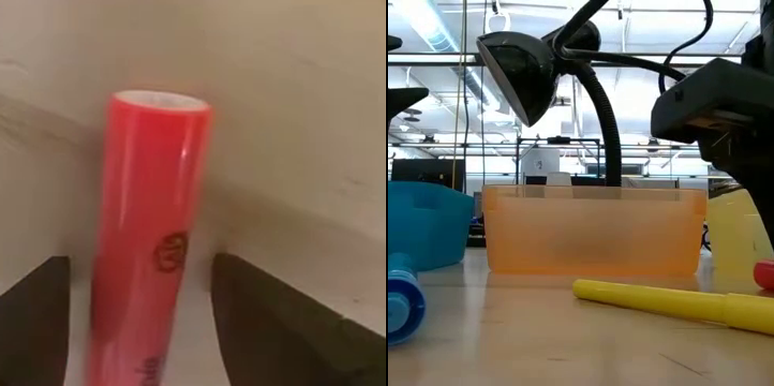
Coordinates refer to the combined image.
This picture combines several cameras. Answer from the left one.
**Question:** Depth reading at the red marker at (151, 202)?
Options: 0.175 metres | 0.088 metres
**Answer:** 0.088 metres

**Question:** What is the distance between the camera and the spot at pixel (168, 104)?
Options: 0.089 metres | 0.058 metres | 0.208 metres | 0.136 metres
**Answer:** 0.089 metres

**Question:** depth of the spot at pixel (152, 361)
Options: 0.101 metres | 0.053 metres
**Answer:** 0.101 metres

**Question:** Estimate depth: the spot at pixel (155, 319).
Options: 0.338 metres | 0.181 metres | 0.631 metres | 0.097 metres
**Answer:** 0.097 metres

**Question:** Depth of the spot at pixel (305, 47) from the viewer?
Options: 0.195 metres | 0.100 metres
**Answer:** 0.100 metres

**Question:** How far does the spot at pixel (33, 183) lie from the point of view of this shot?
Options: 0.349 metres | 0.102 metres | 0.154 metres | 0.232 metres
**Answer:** 0.102 metres

